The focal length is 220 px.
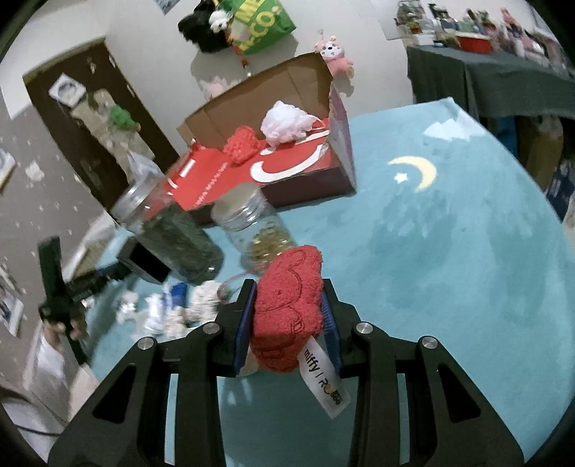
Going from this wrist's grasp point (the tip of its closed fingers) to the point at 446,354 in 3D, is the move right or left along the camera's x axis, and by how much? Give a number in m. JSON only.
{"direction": "right", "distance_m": 0.053}

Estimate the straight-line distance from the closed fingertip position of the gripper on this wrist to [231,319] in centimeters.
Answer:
5.4

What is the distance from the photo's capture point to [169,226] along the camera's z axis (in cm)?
18.3

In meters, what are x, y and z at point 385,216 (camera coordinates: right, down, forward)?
(0.087, -0.011, 0.182)

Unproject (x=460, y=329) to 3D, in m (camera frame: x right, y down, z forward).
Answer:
(0.106, 0.061, 0.093)

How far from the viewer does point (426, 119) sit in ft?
0.851

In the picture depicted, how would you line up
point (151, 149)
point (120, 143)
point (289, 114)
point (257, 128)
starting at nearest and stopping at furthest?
point (289, 114), point (257, 128), point (120, 143), point (151, 149)

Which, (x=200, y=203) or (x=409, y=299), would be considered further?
(x=200, y=203)

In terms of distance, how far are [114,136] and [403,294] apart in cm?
170.0

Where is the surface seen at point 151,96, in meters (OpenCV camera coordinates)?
(-1.042, -1.031, 1.260)

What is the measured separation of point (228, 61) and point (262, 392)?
1.492 meters

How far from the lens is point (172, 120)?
142.0cm

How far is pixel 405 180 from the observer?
0.651 feet

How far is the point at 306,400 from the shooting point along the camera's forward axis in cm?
10.8

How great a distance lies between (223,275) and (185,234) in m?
0.060

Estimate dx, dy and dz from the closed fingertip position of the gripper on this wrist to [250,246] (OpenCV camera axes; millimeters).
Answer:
(-27, -24, 34)

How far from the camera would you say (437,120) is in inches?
9.57

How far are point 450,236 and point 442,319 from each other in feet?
0.219

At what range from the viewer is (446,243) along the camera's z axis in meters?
0.135

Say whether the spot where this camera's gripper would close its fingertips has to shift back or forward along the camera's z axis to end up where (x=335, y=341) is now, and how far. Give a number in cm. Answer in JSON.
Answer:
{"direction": "back", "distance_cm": 5.9}

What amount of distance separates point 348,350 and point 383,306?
0.263ft

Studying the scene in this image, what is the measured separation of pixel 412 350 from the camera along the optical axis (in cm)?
6.2

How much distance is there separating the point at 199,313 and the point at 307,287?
127mm

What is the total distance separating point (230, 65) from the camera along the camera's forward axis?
3.468ft

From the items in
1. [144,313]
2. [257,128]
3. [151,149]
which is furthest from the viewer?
[151,149]

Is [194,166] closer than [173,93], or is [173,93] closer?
[194,166]

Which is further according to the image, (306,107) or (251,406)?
(306,107)
